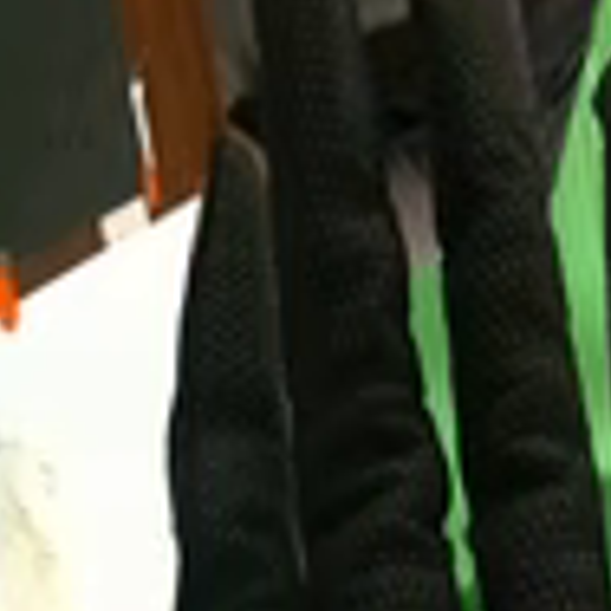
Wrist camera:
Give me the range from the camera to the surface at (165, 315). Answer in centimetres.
39.1 centimetres

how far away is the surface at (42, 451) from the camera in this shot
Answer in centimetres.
28.6 centimetres

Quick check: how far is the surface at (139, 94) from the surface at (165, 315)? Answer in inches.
2.6 inches

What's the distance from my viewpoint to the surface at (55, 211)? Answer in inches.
12.5 inches

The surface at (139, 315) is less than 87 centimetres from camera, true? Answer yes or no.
yes

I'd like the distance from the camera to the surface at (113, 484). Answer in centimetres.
32.5 centimetres

